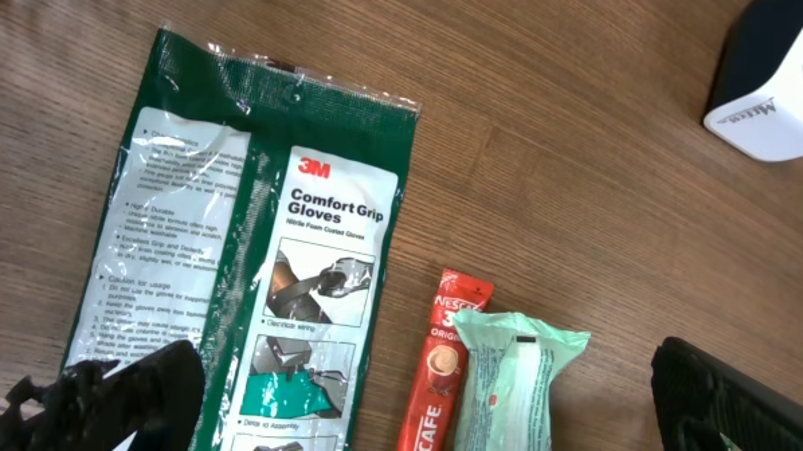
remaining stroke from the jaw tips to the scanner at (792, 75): 22.1 cm
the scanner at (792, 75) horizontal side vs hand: Right
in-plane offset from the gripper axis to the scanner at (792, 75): Right by 23.6 cm, up by 2.8 cm
